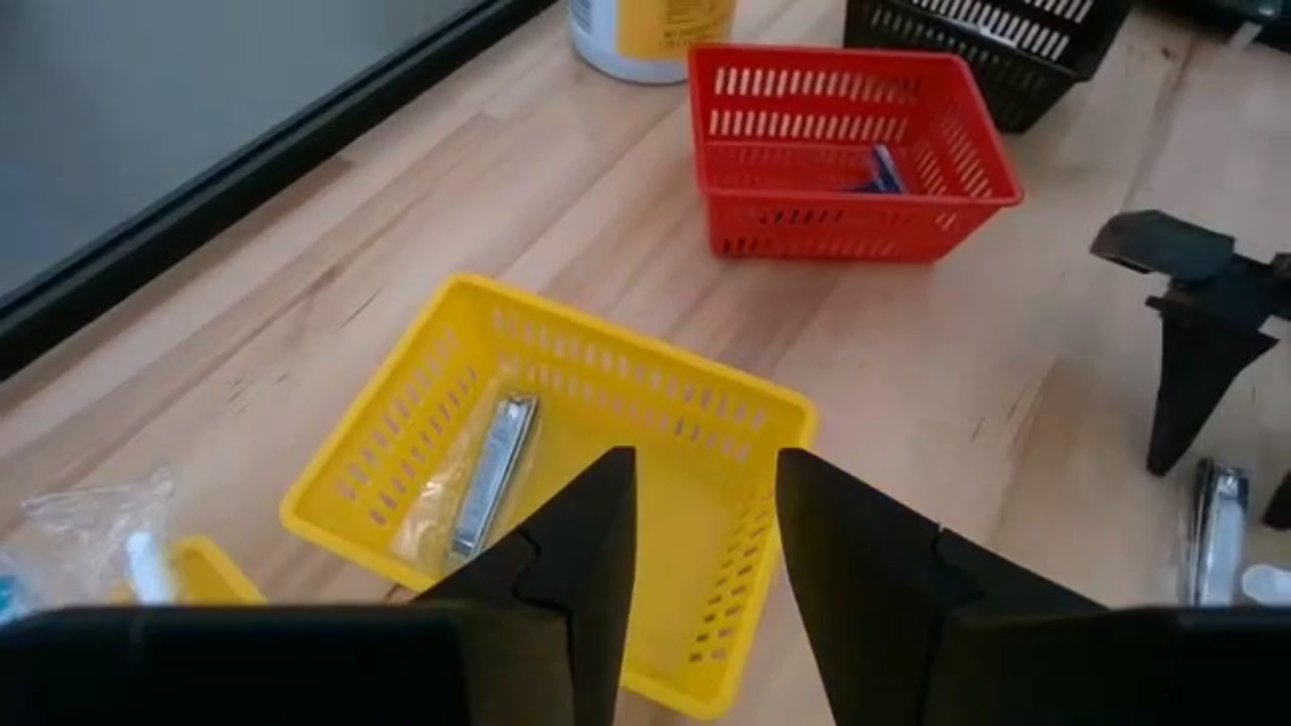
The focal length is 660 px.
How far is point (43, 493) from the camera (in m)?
0.261
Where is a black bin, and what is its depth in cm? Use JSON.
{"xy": [1041, 33], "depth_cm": 44.6}
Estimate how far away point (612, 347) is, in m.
0.255
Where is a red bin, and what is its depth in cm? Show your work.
Pixel: (799, 109)
Opposite edges: (697, 149), (1008, 159)
Size in pixels = √((1008 − 697)² + (159 − 149)²) = 311 px
Physical size ≈ 16.3 cm
Distance = focal length × physical size ÷ size in pixels = 660 × 16.3 ÷ 311 = 34.6 cm
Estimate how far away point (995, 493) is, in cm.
28.5
